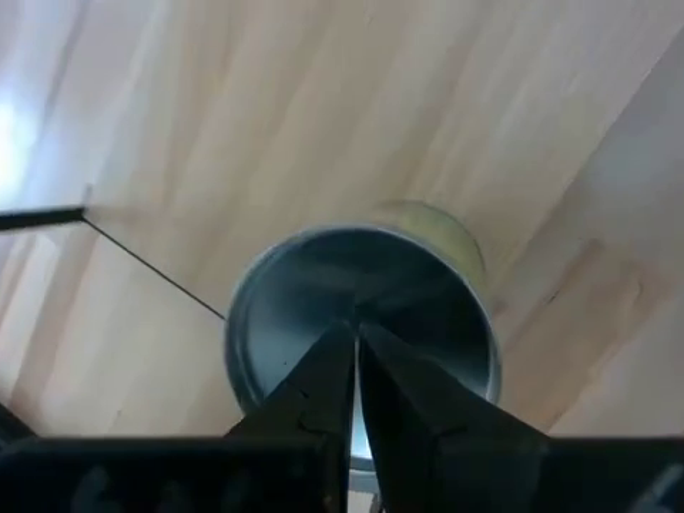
(1) The round can at x=386, y=268: how do the jaws need to move on all three axes to get there?
Solution: 7 millimetres right, 16 millimetres up, 6 millimetres forward
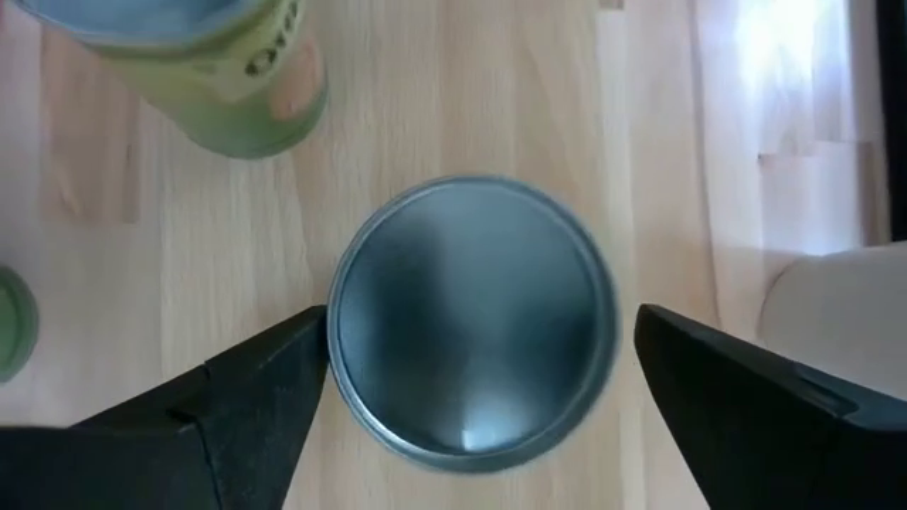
(2) The can at x=218, y=57: how do the jaws need to move on all three axes to get there?
Solution: 67 millimetres left, 61 millimetres up, 26 millimetres forward
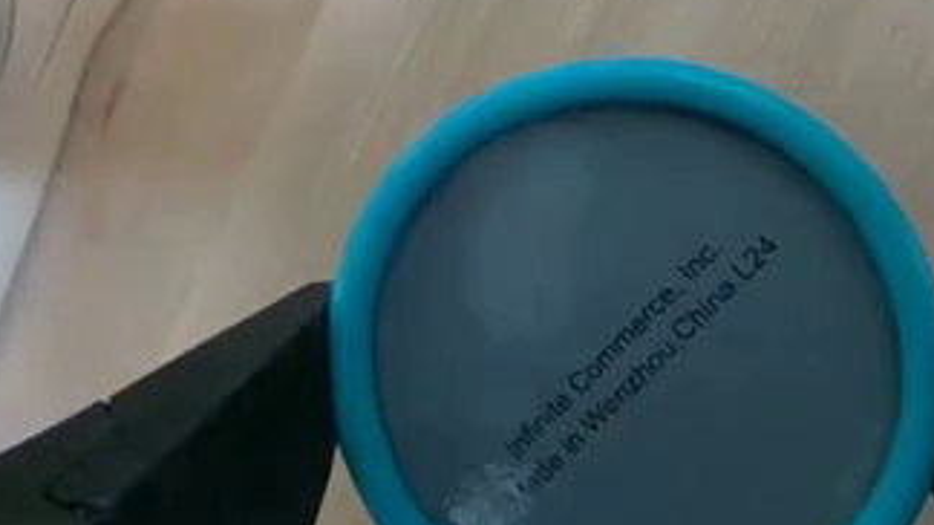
(3) The blue-rimmed can: how do the jaws need to move on all three axes to get there?
Solution: 0 millimetres right, 7 millimetres up, 12 millimetres back
